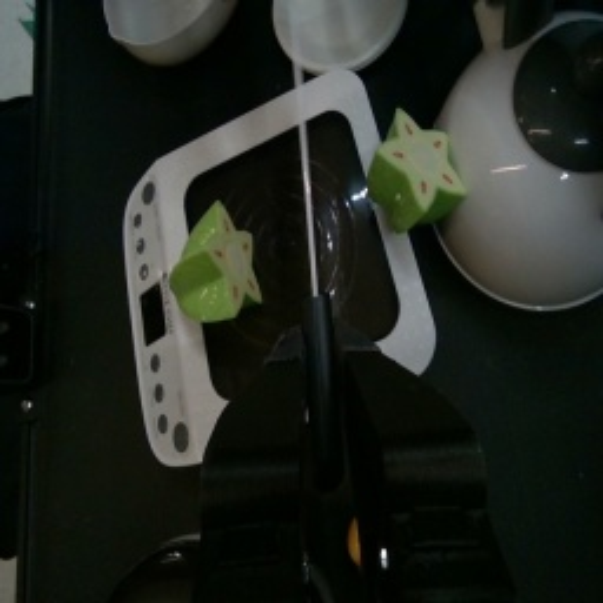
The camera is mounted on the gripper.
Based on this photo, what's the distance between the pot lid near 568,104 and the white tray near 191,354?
21.0 centimetres
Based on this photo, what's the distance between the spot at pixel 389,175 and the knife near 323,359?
9.5 centimetres
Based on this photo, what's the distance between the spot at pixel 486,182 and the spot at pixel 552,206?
2.9 centimetres
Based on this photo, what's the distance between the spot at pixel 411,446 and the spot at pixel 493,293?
15.2 centimetres
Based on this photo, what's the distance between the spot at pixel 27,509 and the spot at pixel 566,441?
35.0 centimetres
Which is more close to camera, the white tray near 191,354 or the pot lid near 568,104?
The pot lid
